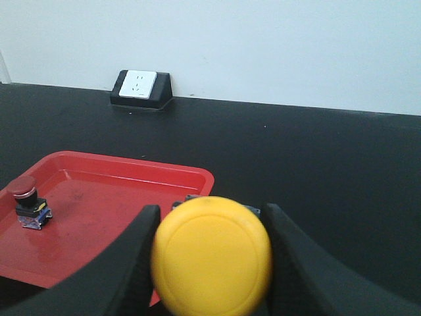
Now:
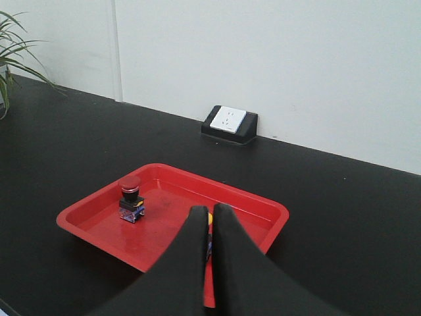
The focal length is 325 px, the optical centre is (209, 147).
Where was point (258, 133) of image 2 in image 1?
[174, 94]
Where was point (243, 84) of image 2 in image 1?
[146, 42]
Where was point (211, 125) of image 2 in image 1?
[120, 94]
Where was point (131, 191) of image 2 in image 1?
[25, 195]
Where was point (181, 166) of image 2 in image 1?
[92, 147]
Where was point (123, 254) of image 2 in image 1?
[28, 274]
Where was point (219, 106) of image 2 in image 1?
[126, 71]
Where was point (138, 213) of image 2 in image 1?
[43, 217]
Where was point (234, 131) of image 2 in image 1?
[147, 97]
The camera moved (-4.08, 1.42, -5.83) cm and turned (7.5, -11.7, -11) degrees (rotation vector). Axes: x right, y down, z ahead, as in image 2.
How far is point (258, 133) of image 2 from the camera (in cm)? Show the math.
Match in image 1: (174, 94)
Lens distortion: small
Corrected for the turn = (174, 94) rotated by (-7.5, 11.7, 11) degrees = (247, 138)
Shift in x = 247 − 258 = -11 px
Pixels from centre = 247 − 209 = 38 px
Depth = (focal length × move right − pixels from centre × move ahead) / shift = (325 × (-4.08) − 38 × (-5.83)) / (-11) = (-1326 − (-221.54)) / (-11) = -1104.46 / (-11) = 100.4 cm
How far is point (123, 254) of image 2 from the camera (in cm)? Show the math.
Match in image 1: (28, 274)
Lens distortion: small
Corrected for the turn = (28, 274) rotated by (-7.5, 11.7, 11) degrees = (77, 281)
Shift in x = 77 − 123 = -46 px
Pixels from centre = 77 − 209 = -132 px
Depth = (focal length × move right − pixels from centre × move ahead) / shift = (325 × (-4.08) − (-132) × (-5.83)) / (-46) = (-1326 − 769.56) / (-46) = -2095.56 / (-46) = 45.6 cm
